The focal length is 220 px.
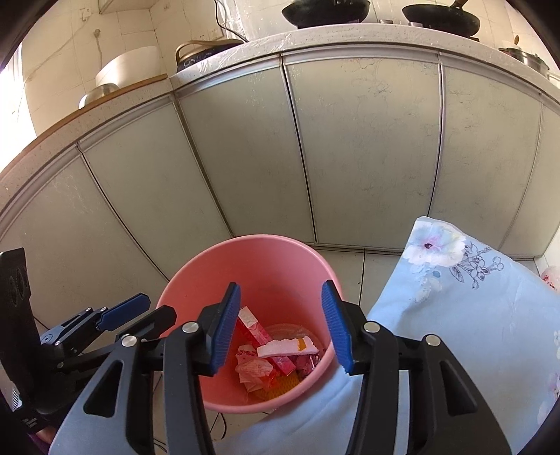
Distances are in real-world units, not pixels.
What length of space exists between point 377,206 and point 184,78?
72.6 centimetres

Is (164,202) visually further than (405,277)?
Yes

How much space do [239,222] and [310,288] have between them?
2.142ft

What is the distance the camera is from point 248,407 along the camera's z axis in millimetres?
131

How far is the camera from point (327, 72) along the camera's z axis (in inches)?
15.94

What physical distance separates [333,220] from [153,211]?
58.3 centimetres

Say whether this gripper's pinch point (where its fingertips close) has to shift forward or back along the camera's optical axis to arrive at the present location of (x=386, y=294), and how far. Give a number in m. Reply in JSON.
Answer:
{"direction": "forward", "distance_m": 0.070}

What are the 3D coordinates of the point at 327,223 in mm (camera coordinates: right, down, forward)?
(165, -27, 743)

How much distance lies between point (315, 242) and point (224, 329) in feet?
2.507

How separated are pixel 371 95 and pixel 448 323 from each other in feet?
1.628

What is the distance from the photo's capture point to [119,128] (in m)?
0.401

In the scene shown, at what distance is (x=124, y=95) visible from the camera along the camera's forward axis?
14.61 inches

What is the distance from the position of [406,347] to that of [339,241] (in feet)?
2.420

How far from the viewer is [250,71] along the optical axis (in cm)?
45.3

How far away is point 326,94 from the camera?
0.448 meters

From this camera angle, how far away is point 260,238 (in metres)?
0.288

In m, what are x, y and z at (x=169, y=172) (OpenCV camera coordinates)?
(-0.350, -0.186, 0.600)

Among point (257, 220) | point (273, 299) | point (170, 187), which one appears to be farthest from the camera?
point (257, 220)

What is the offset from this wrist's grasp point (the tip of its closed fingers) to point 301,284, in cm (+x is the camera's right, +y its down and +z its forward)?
(2.8, 3.9, 16.8)

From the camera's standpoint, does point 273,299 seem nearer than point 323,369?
No

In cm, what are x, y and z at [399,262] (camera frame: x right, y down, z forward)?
(13.9, 3.7, 22.3)

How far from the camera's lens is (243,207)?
32.21 inches

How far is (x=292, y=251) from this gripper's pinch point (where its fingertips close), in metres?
0.145

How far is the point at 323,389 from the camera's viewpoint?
14.1cm

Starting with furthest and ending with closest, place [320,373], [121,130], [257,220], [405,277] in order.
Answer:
[257,220] > [121,130] > [405,277] > [320,373]

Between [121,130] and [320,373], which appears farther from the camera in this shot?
[121,130]

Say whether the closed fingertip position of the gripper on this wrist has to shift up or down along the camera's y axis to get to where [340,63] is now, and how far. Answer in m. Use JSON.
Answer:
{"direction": "up", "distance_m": 0.430}
